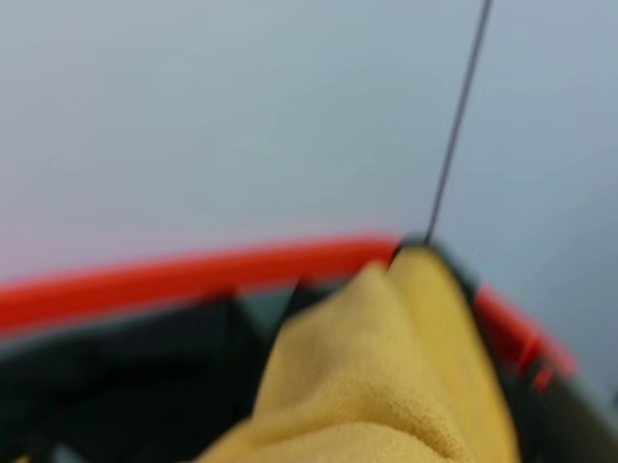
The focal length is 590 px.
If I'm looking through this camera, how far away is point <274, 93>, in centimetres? 29
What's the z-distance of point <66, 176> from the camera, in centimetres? 26
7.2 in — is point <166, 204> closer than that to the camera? No
